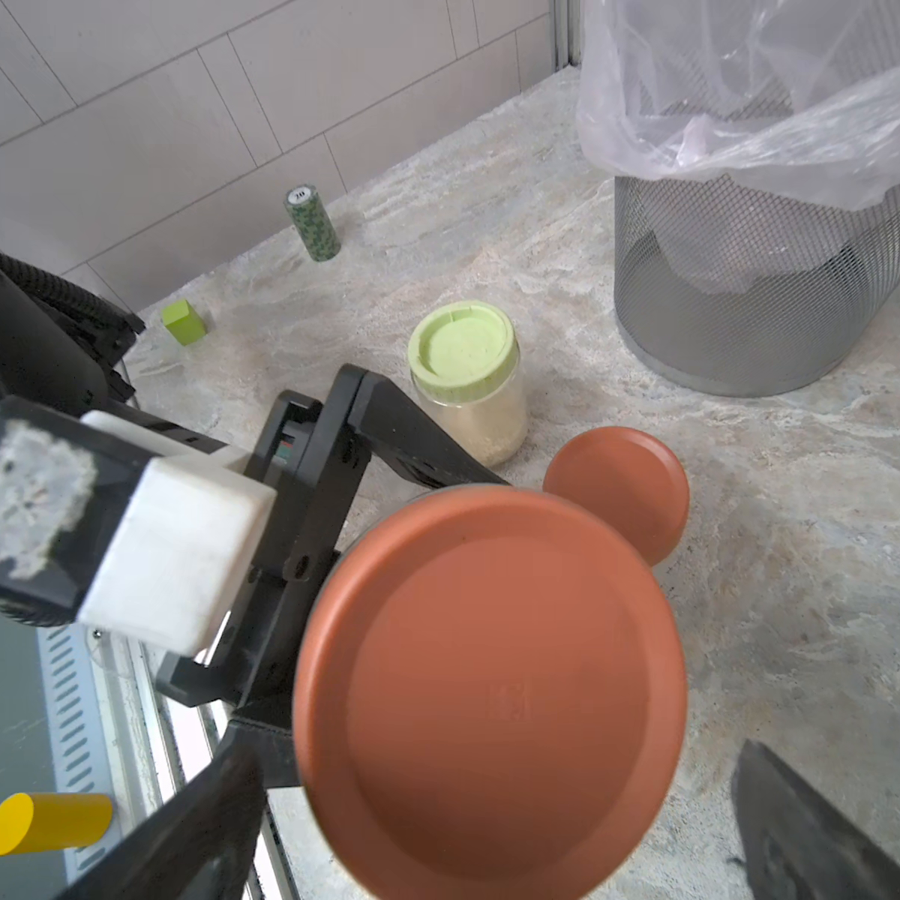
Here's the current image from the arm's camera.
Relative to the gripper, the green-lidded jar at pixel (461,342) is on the left.
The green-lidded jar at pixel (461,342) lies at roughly 0.38 meters from the camera.
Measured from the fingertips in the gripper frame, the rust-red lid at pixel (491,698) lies 0.00 meters right, 0.00 meters up and 0.01 meters forward.
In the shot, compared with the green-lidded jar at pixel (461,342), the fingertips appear lower.
